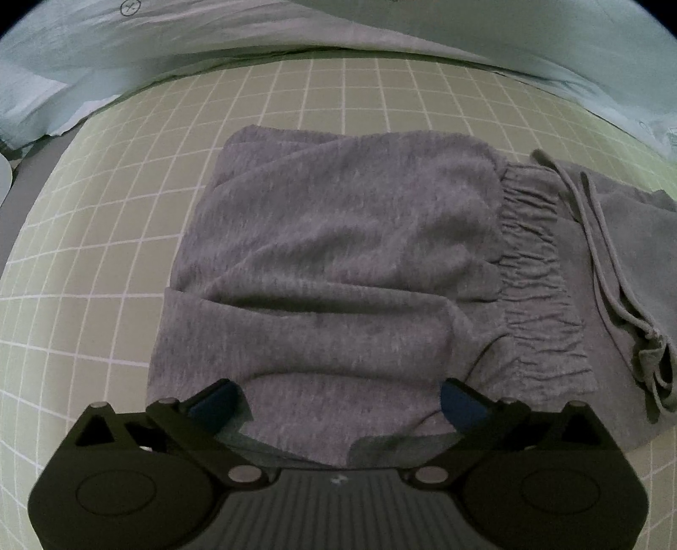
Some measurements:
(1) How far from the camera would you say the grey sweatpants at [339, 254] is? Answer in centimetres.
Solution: 15.5 centimetres
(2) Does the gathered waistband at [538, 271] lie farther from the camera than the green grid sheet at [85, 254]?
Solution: no
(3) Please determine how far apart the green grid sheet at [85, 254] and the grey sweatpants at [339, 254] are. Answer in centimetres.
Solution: 21.6 centimetres
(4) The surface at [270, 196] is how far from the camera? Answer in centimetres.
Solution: 17.5 centimetres
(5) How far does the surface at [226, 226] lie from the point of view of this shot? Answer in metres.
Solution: 0.173 metres
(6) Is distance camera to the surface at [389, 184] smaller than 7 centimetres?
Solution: no
